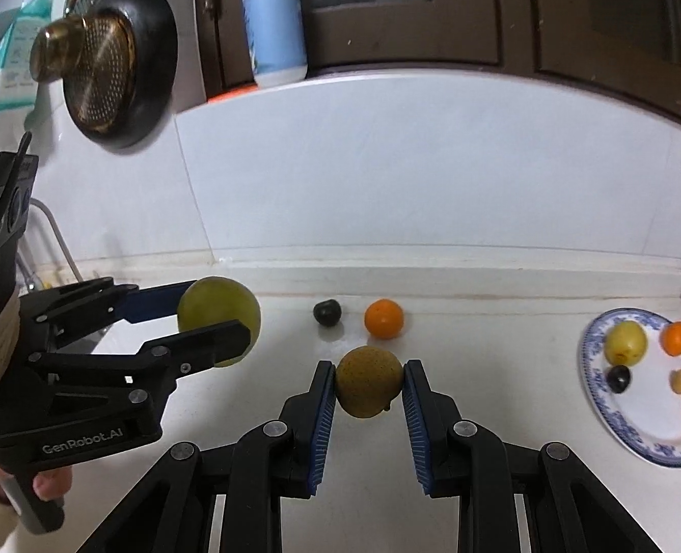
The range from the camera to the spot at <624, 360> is 196 millimetres.
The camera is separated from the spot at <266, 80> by 266 millimetres.
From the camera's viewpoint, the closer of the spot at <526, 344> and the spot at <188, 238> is the spot at <526, 344>.
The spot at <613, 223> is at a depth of 257 millimetres.
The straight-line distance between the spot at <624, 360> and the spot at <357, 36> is 429 millimetres.
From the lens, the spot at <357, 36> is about 267 millimetres away.
